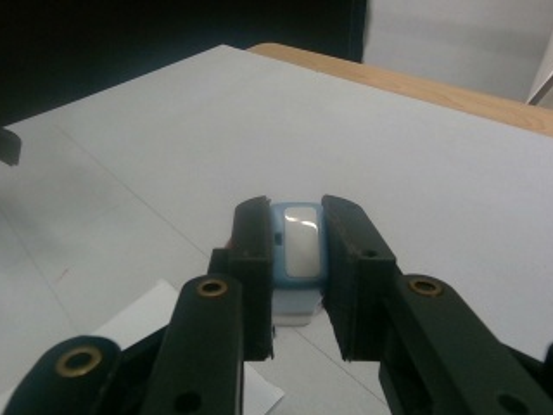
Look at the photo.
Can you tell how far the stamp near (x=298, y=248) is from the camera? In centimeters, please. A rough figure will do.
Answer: The range from the camera to the stamp near (x=298, y=248) is 9 cm.
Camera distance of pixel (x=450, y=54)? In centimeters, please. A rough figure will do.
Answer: The camera sees pixel (x=450, y=54) at a depth of 156 cm.
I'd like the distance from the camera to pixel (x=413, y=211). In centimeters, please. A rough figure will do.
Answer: Pixel (x=413, y=211) is at a depth of 28 cm.
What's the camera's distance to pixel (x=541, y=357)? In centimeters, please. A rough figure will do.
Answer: The camera sees pixel (x=541, y=357) at a depth of 19 cm.
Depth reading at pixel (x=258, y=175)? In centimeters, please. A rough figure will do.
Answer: The photo places pixel (x=258, y=175) at a depth of 33 cm.
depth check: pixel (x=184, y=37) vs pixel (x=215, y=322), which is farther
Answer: From the camera's viewpoint, the farther of pixel (x=184, y=37) and pixel (x=215, y=322) is pixel (x=184, y=37).
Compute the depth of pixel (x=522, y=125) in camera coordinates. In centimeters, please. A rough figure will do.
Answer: From the look of it, pixel (x=522, y=125) is 40 cm from the camera.
